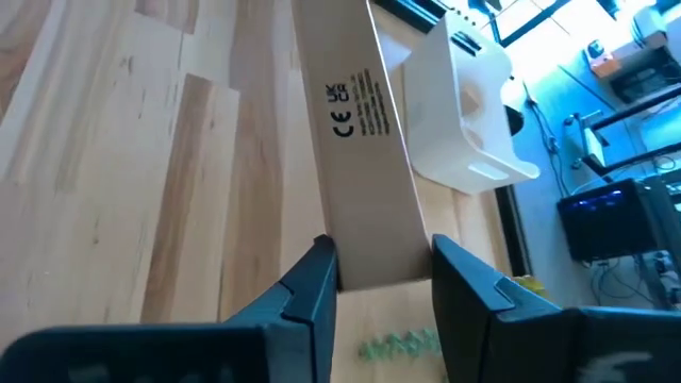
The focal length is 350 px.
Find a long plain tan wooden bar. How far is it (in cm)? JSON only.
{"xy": [356, 149], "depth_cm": 11.6}
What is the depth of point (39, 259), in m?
0.187
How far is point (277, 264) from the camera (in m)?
0.265
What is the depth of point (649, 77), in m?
4.289
